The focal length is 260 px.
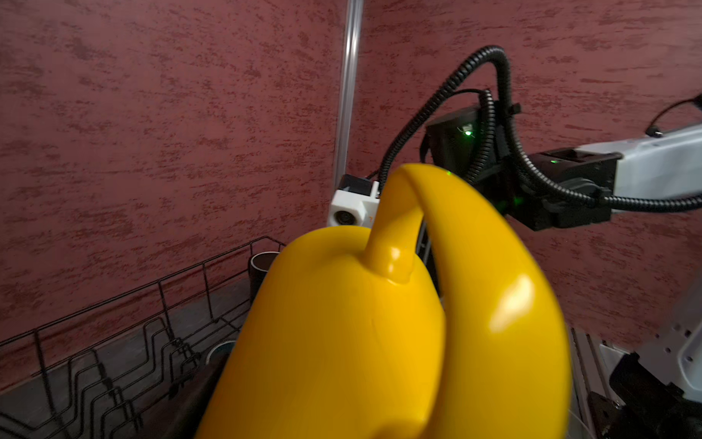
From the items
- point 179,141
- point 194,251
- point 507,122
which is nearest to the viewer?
point 507,122

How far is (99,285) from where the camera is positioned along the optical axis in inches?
16.79

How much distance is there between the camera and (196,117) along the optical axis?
1.588ft

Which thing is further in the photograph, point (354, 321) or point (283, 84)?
point (283, 84)

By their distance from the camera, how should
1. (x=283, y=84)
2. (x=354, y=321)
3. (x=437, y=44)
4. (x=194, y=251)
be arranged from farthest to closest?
(x=437, y=44) > (x=283, y=84) > (x=194, y=251) > (x=354, y=321)

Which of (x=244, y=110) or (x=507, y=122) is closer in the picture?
(x=507, y=122)

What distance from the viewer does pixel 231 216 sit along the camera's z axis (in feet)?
2.00

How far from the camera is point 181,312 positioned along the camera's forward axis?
52.5 cm

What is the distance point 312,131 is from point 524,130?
55.6 cm

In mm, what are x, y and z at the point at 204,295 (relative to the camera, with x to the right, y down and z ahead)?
(-336, 163, 579)

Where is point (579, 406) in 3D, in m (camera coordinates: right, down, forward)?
(0.400, 0.306, 0.466)

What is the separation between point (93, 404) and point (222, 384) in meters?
0.48

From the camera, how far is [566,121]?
1.947 feet

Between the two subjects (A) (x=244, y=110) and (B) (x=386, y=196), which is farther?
(A) (x=244, y=110)

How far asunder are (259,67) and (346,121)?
35.6 centimetres

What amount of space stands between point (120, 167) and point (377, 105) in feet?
2.20

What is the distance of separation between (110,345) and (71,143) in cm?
31.8

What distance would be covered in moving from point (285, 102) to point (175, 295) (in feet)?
1.63

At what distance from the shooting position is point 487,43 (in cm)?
64.0

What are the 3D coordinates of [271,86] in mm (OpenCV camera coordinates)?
(-192, -297, 609)

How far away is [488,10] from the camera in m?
0.62

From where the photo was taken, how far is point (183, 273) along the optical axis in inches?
21.68

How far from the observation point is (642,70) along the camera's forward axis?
0.52 metres
